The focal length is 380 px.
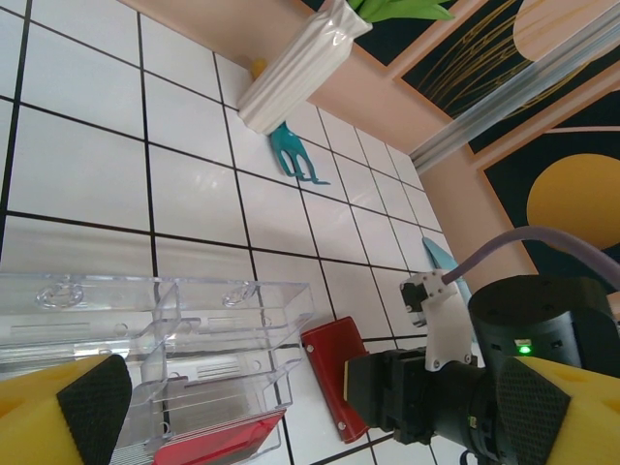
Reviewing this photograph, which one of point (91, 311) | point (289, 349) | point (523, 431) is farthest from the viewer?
point (289, 349)

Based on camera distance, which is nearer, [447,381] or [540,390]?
[540,390]

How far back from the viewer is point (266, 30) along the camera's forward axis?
53.7 centimetres

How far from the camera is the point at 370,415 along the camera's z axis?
1.015ft

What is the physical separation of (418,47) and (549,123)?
12.25 inches

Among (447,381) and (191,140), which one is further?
(191,140)

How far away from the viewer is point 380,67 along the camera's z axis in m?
0.644

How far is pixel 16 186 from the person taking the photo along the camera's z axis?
26.3 cm

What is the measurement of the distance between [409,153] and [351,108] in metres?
0.240

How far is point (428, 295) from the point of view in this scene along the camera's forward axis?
0.980 feet

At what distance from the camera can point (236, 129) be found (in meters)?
0.465

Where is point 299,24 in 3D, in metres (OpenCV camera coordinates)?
(-0.012, -0.298, 0.541)

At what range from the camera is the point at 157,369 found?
26.2 cm

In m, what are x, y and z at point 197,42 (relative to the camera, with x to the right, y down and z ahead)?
(-0.146, -0.253, 0.500)

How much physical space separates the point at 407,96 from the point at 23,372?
701 mm

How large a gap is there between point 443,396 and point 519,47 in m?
0.676

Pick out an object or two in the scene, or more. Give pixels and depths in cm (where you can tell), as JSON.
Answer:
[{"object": "red card", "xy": [218, 441], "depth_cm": 23.1}, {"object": "clear plastic box", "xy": [165, 329]}]

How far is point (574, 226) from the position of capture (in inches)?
26.24
